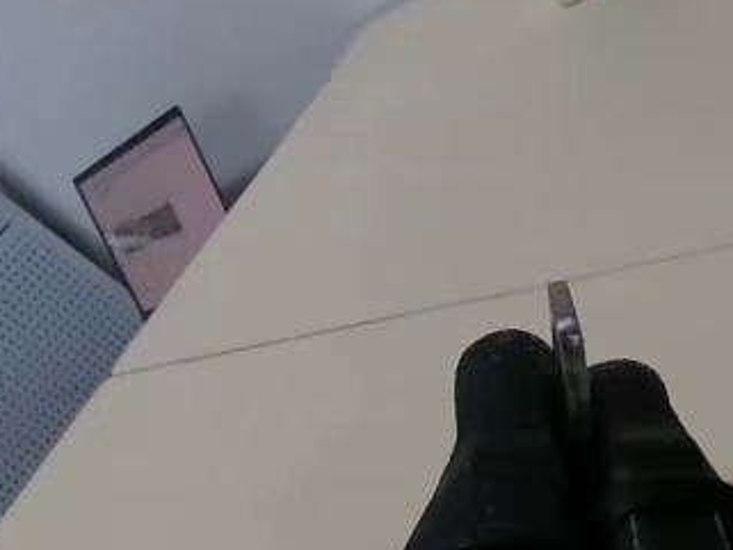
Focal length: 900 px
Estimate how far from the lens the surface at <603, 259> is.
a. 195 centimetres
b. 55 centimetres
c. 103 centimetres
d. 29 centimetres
d.
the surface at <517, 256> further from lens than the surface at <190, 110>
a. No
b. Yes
a.
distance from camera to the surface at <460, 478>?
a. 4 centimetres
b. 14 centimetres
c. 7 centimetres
c.
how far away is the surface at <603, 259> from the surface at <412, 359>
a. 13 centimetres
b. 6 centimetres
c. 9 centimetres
c.
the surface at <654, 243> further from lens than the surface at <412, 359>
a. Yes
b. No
b.
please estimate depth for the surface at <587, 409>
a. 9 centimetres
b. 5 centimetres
a.
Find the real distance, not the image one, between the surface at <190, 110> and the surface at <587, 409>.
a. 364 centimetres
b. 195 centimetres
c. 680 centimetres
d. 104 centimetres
d.
